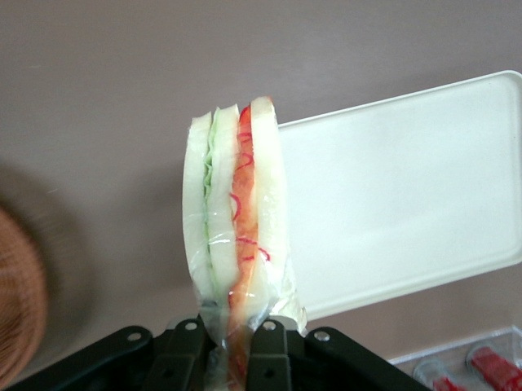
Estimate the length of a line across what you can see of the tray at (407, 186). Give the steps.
True span ≈ 27.2 cm
Opposite edges: (389, 99), (434, 286)
Apparent span = √((434 - 389)² + (286 - 99)²) = 192 px
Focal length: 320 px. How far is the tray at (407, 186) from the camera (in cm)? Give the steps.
Distance from the camera = focal length · true span / apparent span = 320 · 27.2 / 192 = 45.3 cm
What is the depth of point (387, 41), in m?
0.382
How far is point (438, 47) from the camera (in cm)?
38.8
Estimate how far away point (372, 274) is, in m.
0.440
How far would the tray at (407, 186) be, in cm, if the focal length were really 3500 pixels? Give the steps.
Distance from the camera = focal length · true span / apparent span = 3500 · 27.2 / 192 = 495.8 cm
